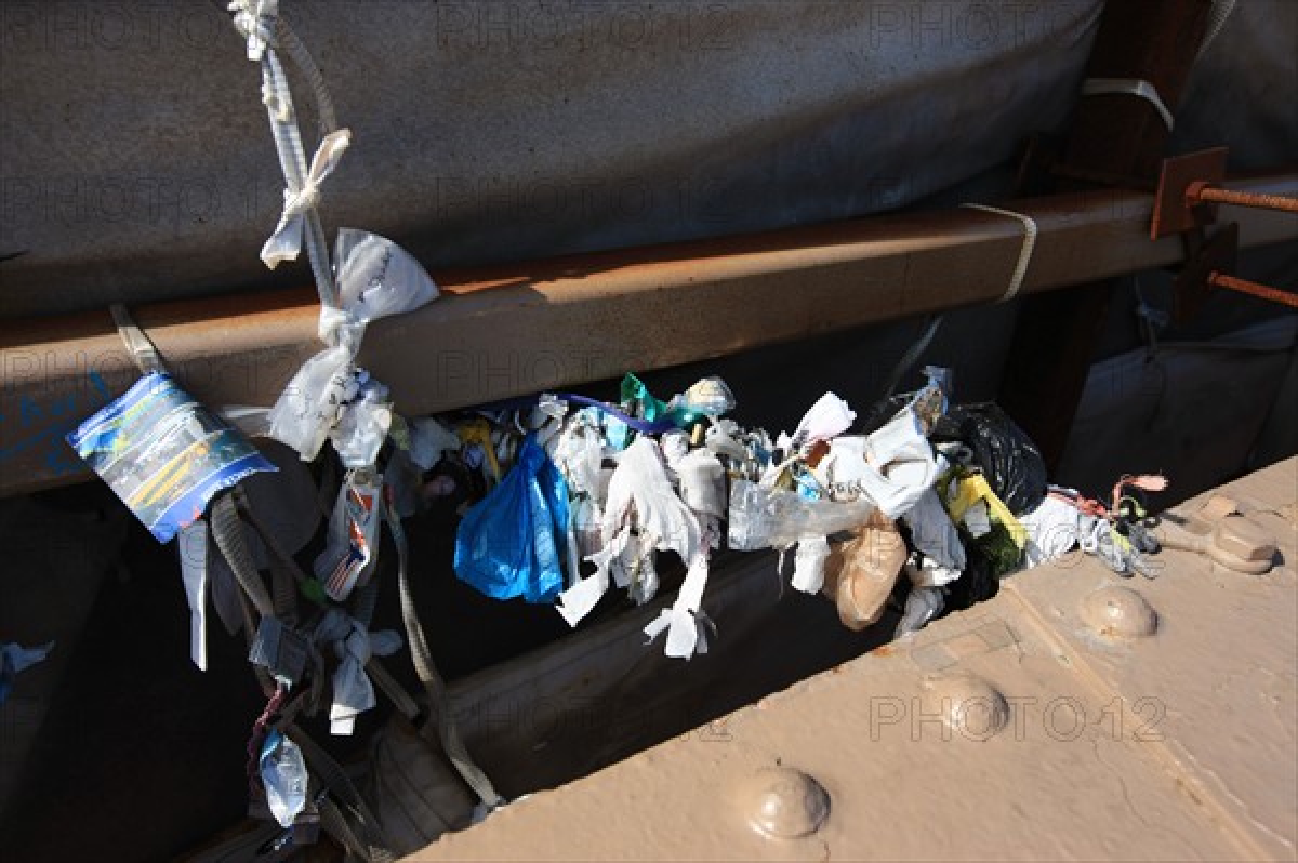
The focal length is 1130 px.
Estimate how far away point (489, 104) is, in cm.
106.6
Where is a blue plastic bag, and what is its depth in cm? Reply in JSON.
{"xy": [518, 533], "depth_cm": 102.1}
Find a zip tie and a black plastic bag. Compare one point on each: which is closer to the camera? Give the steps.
Zip tie: pixel (1130, 89), depth ~ 153.5 cm
Black plastic bag: pixel (998, 453), depth ~ 118.7 cm
Compare the depths: 118.7 < 153.5
Closer: black plastic bag
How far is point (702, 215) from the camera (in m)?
1.280
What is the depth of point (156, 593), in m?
1.177
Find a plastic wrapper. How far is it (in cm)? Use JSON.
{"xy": [342, 332], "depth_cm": 91.2}
